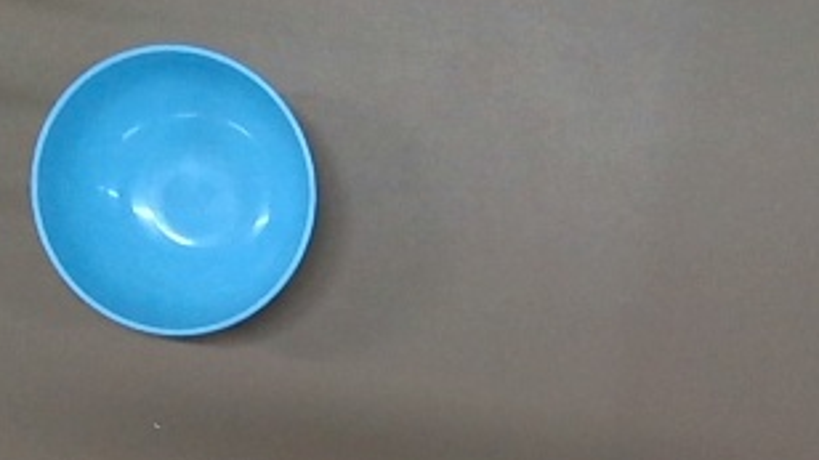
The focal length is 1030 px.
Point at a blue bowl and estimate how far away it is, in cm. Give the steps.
Position in the image: (174, 166)
Edges: (174, 46), (174, 336)
Size in pixels = 336 - 46 = 290 px
Physical size ≈ 13.7 cm
Distance = focal length * physical size / size in pixels = 1030 * 13.7 / 290 = 48.7 cm
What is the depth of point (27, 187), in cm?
53.2
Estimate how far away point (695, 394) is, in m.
0.539
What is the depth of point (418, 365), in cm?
54.1
